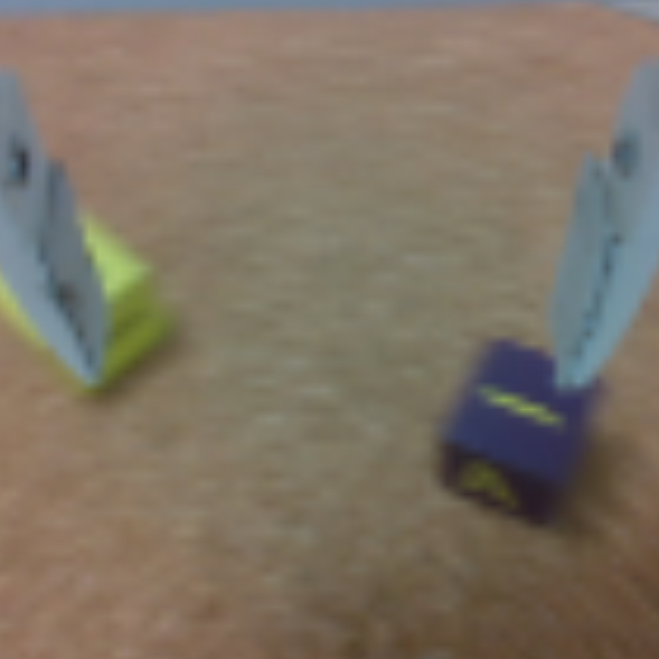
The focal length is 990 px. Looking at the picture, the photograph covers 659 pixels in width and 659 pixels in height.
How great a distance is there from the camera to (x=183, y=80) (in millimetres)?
384

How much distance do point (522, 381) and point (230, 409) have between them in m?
0.10

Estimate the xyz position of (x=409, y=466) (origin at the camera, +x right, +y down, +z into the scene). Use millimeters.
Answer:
(24, 41, 295)

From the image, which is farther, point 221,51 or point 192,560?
point 221,51

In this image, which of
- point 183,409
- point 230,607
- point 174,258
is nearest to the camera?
point 230,607

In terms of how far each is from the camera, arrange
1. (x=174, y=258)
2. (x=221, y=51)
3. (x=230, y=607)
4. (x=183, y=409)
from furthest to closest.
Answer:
(x=221, y=51) → (x=174, y=258) → (x=183, y=409) → (x=230, y=607)

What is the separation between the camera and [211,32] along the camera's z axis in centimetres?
39.5

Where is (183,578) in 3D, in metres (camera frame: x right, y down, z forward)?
(-0.041, 0.071, 0.285)

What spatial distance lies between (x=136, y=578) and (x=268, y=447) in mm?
53

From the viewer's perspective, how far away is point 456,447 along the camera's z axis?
0.26 m

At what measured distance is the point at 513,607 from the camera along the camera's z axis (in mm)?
272

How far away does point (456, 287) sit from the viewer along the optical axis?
12.79 inches

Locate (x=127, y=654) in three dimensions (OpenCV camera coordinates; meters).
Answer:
(-0.055, 0.089, 0.276)

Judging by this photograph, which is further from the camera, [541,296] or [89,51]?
[89,51]

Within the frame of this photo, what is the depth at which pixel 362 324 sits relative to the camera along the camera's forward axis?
0.32 meters

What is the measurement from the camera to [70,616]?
11.13 inches

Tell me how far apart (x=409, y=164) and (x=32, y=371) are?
0.15 meters

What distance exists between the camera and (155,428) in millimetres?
310

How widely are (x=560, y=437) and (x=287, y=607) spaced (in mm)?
89

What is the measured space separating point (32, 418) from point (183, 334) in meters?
0.05

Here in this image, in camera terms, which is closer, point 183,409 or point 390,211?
point 183,409

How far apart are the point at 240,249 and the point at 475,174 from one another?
0.09 meters

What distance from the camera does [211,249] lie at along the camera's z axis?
1.124ft
